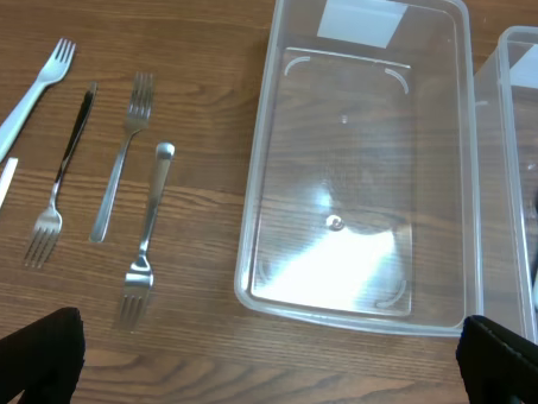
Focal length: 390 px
> Operator question: is the white label at pixel (360,18) on the right of the gripper? Write 1 for yes and 0 for no.
1
> How far must the end effector travel sideways and vertically to aim directly at the white fork at pixel (54,70)?
24.0 centimeters to the left, then 0.7 centimeters up
> My hand camera: how far up or down to the white label at pixel (360,18) from my aim?
5.8 centimeters up
> What's the approach-axis offset to the white label at pixel (360,18) from the fingertips?
37.3 centimeters
> From this vantage point, how far off is the white fork at pixel (54,70)?
41.9 centimeters
